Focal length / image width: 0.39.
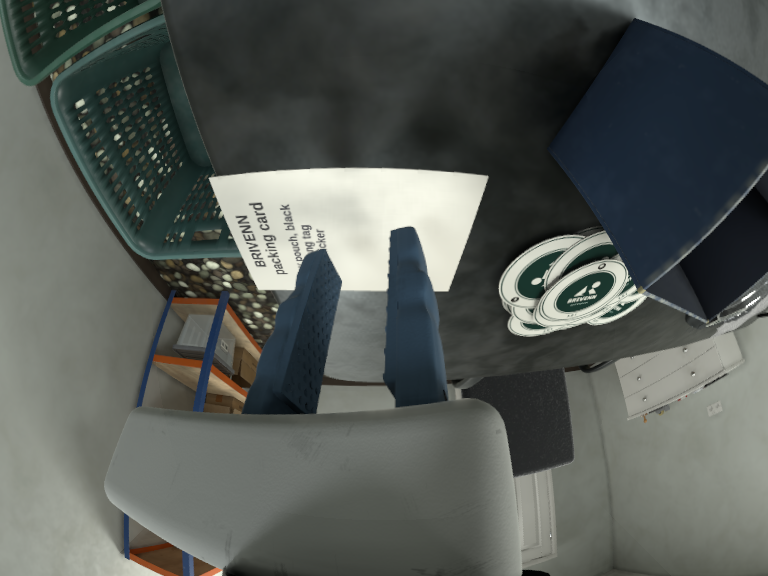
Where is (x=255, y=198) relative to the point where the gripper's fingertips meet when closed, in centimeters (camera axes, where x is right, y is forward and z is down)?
(-7.6, 1.1, -3.1)

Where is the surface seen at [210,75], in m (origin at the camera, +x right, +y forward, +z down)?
(-0.074, 0.088, -0.091)

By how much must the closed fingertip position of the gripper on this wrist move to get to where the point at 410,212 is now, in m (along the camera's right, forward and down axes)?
(0.009, 0.024, -0.024)

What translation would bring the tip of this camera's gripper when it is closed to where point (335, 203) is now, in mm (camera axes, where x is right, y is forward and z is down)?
(-31, 18, -28)

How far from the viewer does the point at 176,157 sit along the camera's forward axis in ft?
2.480

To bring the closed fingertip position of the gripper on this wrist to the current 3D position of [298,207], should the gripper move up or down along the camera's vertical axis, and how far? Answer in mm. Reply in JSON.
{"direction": "up", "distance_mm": 27}

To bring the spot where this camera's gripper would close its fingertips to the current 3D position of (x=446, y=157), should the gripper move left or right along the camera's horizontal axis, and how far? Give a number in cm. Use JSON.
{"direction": "right", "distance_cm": 2.5}

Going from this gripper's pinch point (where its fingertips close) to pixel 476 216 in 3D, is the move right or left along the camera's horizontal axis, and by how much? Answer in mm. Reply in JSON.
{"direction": "right", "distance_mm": 48}

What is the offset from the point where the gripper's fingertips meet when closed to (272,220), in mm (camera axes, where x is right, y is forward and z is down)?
(-70, 25, -22)

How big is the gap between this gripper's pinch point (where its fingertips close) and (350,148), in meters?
0.053

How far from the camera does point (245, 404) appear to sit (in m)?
0.079

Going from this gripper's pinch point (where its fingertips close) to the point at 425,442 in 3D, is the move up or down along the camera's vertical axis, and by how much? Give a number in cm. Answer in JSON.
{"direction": "down", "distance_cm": 4.5}

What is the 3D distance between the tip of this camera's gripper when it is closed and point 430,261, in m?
0.065

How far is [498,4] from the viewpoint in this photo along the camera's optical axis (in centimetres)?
6.9

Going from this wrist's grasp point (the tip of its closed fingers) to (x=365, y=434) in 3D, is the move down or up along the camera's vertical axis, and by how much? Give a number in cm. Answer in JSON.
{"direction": "down", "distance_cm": 4.6}

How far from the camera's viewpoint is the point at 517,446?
0.793 m

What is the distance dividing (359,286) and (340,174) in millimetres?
96

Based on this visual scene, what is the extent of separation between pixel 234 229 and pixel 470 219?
0.143 metres

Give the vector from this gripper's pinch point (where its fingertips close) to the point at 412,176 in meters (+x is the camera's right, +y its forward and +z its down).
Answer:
(0.009, 0.005, -0.038)

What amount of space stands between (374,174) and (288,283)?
112 mm
